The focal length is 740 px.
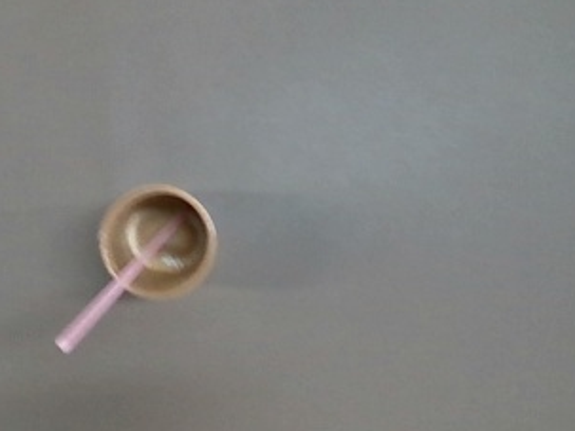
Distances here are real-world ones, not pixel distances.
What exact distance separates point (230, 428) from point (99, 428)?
116 mm

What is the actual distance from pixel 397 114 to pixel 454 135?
0.052m

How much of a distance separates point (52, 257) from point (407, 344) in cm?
31.9

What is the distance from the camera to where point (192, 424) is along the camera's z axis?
63.6 cm

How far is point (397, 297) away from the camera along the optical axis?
64.8cm

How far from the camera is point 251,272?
2.088ft

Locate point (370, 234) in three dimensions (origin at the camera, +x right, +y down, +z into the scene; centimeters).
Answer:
(7.1, 1.7, 64.4)

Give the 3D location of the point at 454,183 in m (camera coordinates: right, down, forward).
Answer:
(0.142, -0.027, 0.649)

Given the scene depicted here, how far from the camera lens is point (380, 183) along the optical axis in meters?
0.644

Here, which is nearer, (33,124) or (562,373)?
(33,124)

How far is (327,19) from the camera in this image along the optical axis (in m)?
0.637

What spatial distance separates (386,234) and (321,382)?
0.141 metres

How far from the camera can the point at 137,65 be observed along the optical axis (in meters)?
0.624

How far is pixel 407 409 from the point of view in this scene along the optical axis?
0.651 meters

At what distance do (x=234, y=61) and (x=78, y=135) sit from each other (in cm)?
14.7

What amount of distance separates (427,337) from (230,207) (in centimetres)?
20.5

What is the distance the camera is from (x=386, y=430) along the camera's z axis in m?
0.650

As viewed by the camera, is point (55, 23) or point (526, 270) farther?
point (526, 270)

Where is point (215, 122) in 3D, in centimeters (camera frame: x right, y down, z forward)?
(-6.2, -7.9, 63.0)

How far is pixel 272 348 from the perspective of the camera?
64.0 centimetres
